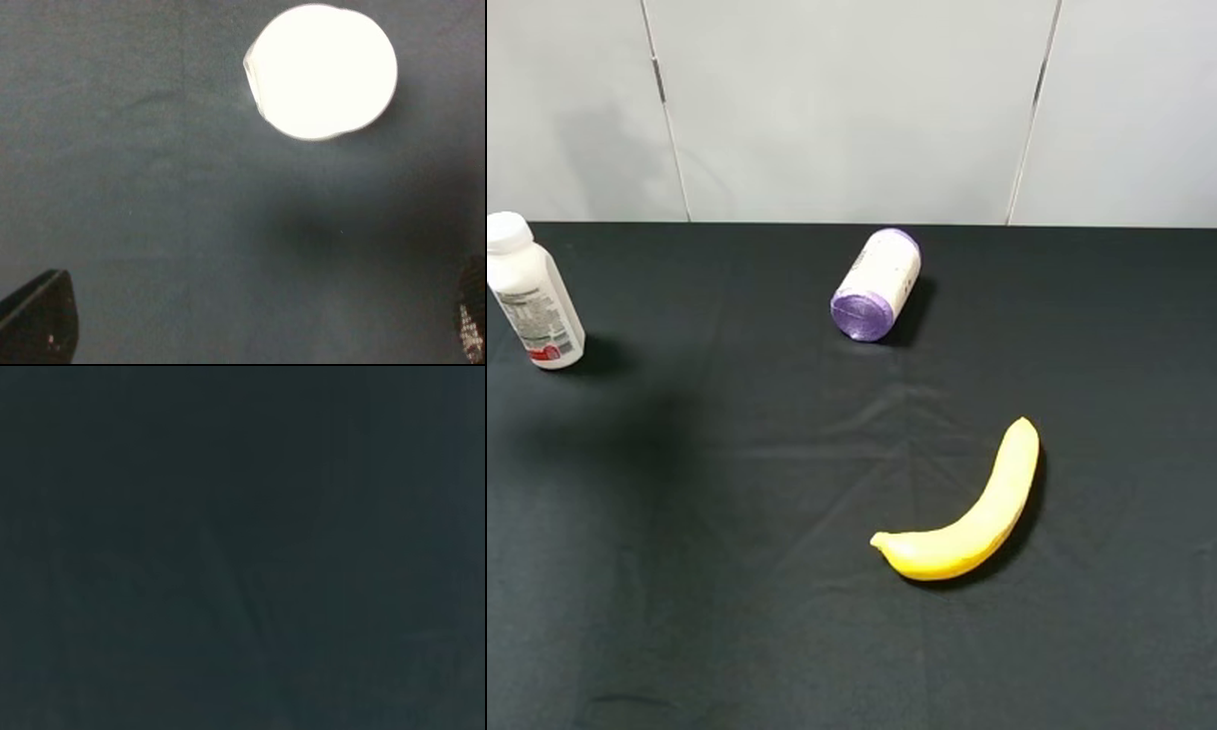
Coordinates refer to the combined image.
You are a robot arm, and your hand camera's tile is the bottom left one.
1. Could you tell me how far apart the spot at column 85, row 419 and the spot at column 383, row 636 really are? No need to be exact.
0.26 m
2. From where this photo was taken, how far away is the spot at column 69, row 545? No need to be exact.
0.48 m
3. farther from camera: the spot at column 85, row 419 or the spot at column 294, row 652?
the spot at column 85, row 419
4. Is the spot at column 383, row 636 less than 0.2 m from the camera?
no
